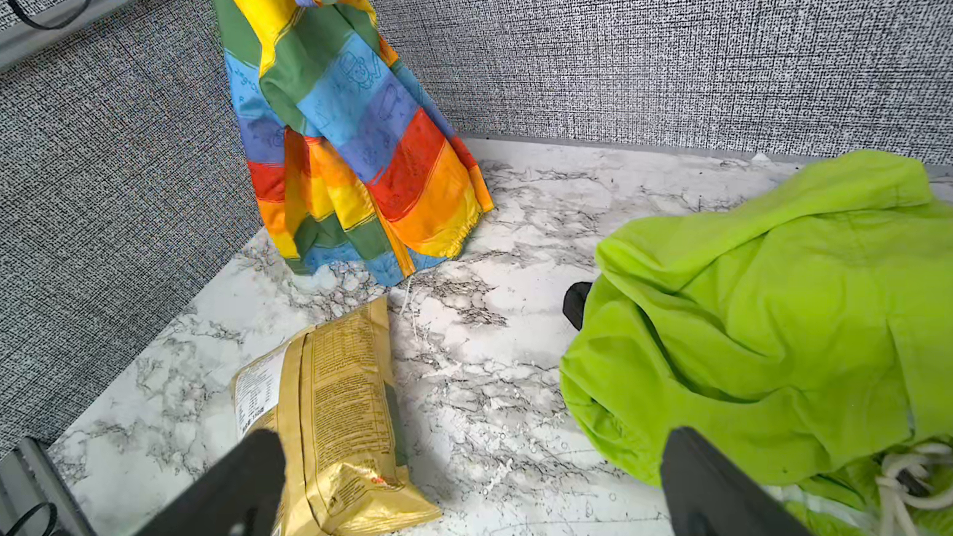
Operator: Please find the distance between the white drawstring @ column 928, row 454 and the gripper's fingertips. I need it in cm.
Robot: About 30.2 cm.
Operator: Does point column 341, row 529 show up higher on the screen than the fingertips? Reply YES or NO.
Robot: NO.
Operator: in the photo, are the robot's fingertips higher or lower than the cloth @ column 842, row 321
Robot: Lower.
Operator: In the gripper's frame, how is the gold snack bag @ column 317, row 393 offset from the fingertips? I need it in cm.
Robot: Left by 15.3 cm / down by 24.2 cm / forward by 23.4 cm.
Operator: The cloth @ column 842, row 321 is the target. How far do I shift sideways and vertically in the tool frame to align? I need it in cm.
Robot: Right by 23.0 cm / down by 8.1 cm.
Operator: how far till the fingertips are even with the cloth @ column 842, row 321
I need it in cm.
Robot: About 13.8 cm.
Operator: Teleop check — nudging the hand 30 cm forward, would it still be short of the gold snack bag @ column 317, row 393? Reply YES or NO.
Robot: NO.
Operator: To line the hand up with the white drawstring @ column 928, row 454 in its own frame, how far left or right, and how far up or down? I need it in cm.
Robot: Right by 25.8 cm / down by 12.9 cm.
